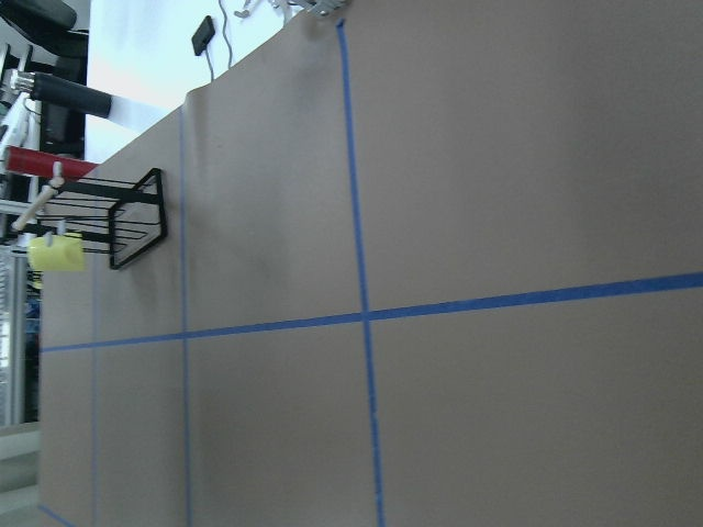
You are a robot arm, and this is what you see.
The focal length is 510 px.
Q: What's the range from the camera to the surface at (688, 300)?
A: about 342 millimeters
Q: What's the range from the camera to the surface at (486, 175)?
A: about 456 millimeters
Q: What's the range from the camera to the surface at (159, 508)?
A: about 836 millimeters
